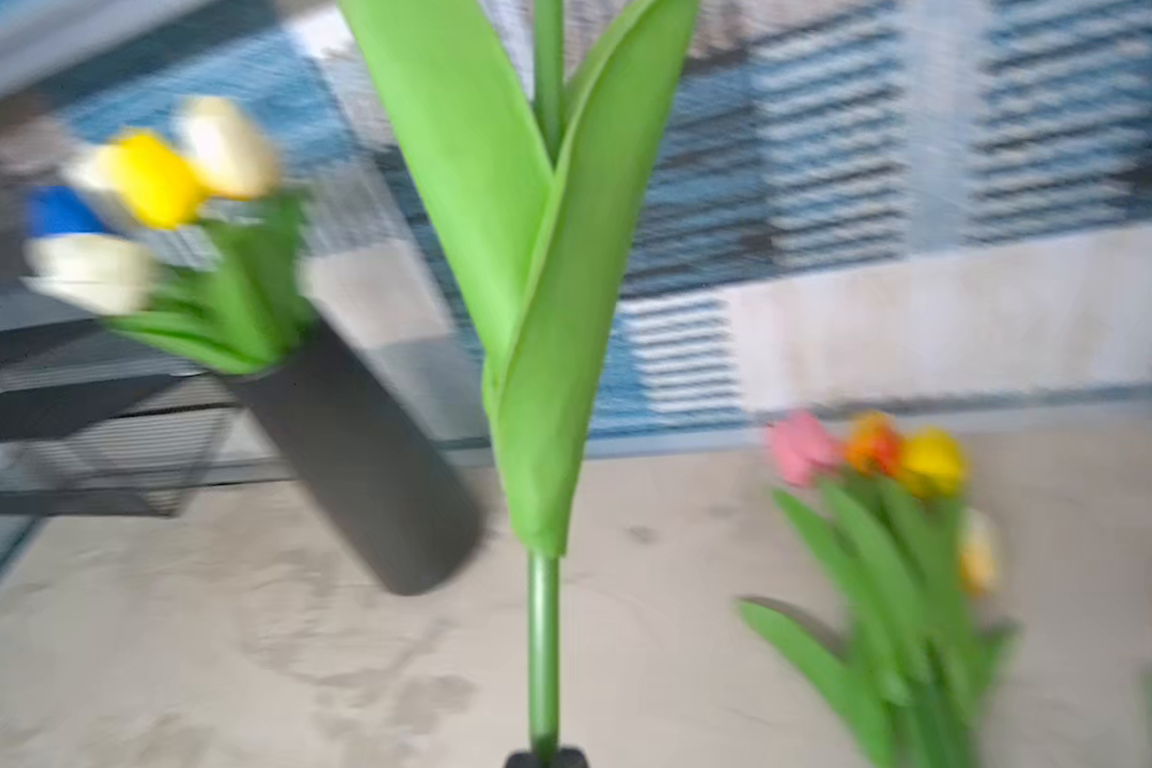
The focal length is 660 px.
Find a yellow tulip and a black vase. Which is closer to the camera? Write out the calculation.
Yellow tulip: pixel (161, 190), depth ≈ 31.1 cm
Black vase: pixel (388, 490), depth ≈ 43.9 cm
Comparison: 31.1 < 43.9
Closer: yellow tulip
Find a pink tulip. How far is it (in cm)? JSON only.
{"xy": [803, 445], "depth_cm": 38.9}
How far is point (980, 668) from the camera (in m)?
0.32
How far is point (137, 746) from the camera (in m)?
0.51
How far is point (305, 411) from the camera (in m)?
0.39
